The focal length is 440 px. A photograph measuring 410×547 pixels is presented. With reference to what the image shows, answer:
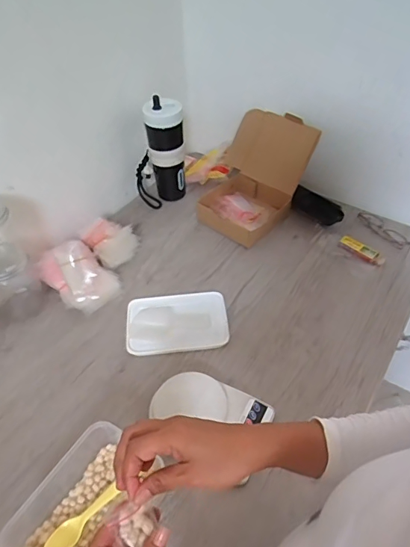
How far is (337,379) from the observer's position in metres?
0.749

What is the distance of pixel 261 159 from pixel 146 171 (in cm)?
26.7

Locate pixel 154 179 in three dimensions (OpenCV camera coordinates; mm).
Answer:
(-119, -221, 1040)

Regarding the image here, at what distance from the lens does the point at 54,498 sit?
618 mm

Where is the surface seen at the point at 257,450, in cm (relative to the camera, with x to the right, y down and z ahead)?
(4.7, 15.8, 38.9)

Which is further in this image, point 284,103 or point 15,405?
point 284,103

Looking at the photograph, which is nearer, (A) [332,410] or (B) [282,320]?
(A) [332,410]

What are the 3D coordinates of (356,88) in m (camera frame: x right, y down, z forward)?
(0.301, -0.366, 0.859)

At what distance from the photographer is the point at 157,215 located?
1.061 meters

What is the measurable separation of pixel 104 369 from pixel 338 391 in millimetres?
401

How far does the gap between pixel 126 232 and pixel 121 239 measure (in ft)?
0.061

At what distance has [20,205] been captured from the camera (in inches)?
32.11

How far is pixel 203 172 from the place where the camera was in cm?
106.8

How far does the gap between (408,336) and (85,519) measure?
1.004 m

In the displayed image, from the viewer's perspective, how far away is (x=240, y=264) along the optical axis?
922 millimetres

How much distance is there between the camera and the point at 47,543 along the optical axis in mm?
561

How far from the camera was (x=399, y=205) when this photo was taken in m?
1.004

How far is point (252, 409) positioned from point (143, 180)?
0.598 meters

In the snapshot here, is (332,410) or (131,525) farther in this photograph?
(332,410)

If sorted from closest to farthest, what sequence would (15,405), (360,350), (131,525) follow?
(131,525) < (15,405) < (360,350)

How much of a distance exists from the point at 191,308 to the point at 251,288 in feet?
0.427

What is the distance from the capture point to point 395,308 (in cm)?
87.8

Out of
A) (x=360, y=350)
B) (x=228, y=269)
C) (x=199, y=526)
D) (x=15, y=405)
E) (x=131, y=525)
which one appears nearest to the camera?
(x=131, y=525)
